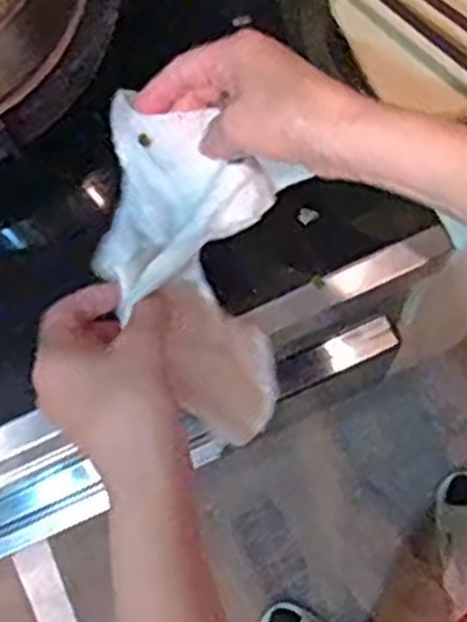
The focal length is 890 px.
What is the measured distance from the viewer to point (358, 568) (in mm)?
1253

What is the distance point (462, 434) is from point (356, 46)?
2.728ft

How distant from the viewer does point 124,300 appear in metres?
0.48

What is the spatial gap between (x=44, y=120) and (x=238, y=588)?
2.812 ft

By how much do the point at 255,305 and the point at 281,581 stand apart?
801 millimetres

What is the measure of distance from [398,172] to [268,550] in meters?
0.93

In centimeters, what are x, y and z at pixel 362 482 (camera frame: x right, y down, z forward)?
(18.6, 24.3, 128.0)

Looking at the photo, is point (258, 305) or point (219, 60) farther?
point (258, 305)

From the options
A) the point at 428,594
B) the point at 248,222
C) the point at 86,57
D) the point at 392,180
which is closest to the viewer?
the point at 392,180

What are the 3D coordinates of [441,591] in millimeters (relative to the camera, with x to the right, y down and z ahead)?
(279, 373, 1201)

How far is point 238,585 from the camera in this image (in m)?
1.24

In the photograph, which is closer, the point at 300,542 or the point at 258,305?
the point at 258,305

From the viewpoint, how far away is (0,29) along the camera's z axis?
51.8cm

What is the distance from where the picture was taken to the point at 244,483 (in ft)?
4.14

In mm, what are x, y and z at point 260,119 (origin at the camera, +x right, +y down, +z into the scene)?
(13, -92, 423)

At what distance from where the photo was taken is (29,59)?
1.735 ft

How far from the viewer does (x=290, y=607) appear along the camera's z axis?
1.24 metres

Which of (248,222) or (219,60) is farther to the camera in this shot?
(248,222)

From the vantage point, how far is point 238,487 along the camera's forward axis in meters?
1.26

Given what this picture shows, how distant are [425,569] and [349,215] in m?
0.82

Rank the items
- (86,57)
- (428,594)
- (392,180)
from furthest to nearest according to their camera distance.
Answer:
(428,594) > (86,57) > (392,180)

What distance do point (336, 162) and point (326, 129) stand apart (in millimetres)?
20

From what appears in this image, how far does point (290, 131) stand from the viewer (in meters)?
0.41
